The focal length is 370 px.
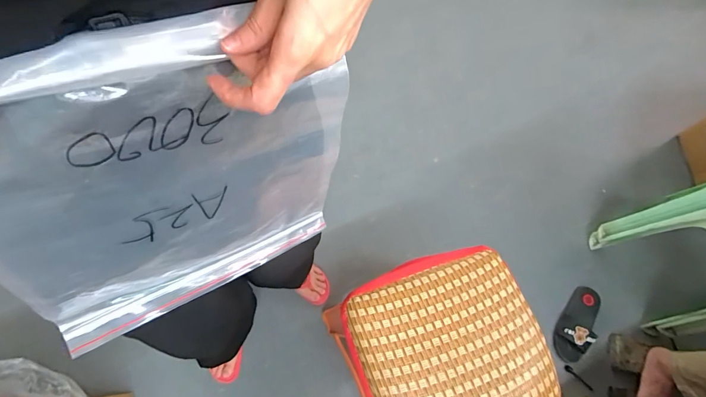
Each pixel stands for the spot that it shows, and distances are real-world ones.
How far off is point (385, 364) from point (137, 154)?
1.506ft

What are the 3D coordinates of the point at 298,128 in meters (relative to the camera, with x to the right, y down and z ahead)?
(-0.048, -0.060, 0.320)

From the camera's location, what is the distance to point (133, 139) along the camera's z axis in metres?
0.24

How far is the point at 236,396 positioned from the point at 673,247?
1.49m

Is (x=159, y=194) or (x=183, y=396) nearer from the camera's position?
(x=159, y=194)

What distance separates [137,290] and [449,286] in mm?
450

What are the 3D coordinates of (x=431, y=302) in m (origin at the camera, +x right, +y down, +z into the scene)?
(0.128, 0.170, 0.601)

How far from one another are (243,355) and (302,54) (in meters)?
1.01

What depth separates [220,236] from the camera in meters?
0.37

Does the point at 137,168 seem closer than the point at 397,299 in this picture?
Yes

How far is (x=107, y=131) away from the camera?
0.764 ft

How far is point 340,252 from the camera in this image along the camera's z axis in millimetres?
1150

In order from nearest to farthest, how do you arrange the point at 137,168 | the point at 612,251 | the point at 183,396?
the point at 137,168, the point at 183,396, the point at 612,251

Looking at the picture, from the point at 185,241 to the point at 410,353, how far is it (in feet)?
1.26

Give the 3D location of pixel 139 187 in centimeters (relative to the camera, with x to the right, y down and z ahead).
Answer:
(-15.8, -0.8, 27.3)

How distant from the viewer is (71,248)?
279 millimetres

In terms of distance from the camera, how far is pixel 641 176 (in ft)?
4.35

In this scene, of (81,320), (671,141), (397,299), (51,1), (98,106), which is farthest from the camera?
(671,141)

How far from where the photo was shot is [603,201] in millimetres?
1266

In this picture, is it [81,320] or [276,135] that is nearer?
[276,135]

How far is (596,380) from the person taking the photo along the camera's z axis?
1051 mm

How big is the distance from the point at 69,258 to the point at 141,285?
9.9 centimetres

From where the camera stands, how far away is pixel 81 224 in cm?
26.9
